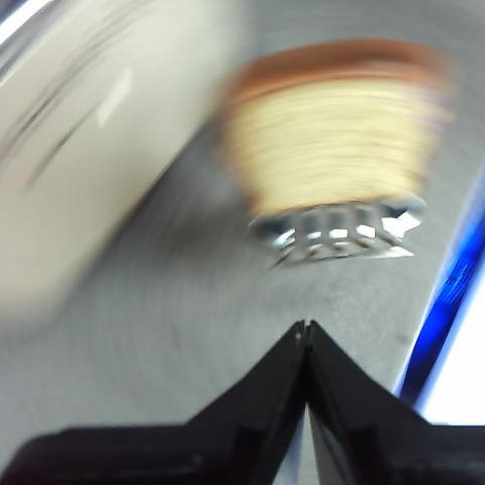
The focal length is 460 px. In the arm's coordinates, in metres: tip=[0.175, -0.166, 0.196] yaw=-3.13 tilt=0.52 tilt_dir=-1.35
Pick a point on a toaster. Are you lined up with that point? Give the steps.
Toaster: pixel (67, 172)
Spot straight below the gripper: (338, 321)
Offset right in the image ≈ -0.127 m
Offset up in the image ≈ 0.076 m
Image right, in the arm's axes = (cos(yaw), sin(yaw)) = (cos(-3.13), sin(-3.13)) = (-1.000, -0.012)
Image up, in the arm's axes = (-sin(yaw), cos(yaw)) = (0.012, -1.000)
Move = offset right * image right + offset up * image up = -0.127 * (-1.000, -0.012) + 0.076 * (0.012, -1.000) = (0.128, -0.074) m
Goal = tip + move = (0.175, -0.166) + (0.128, -0.074) = (0.303, -0.240) m
Distance to move = sqrt(0.128^2 + (-0.074)^2) = 0.148 m
Lined up (within 0.02 m)? 0.148 >= 0.02, so no
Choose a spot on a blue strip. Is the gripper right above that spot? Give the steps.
Blue strip: pixel (460, 284)
Spot straight below the gripper: (338, 321)
Offset right in the image ≈ 0.084 m
Offset up in the image ≈ 0.026 m
Image right, in the arm's axes = (cos(yaw), sin(yaw)) = (cos(-3.13), sin(-3.13)) = (-1.000, -0.012)
Image up, in the arm's axes = (-sin(yaw), cos(yaw)) = (0.012, -1.000)
Move = offset right * image right + offset up * image up = 0.084 * (-1.000, -0.012) + 0.026 * (0.012, -1.000) = (-0.084, -0.027) m
Goal = tip + move = (0.175, -0.166) + (-0.084, -0.027) = (0.091, -0.193) m
Distance to move = sqrt((-0.084)^2 + (-0.027)^2) = 0.088 m
Lined up (within 0.02 m)? 0.088 >= 0.02, so no
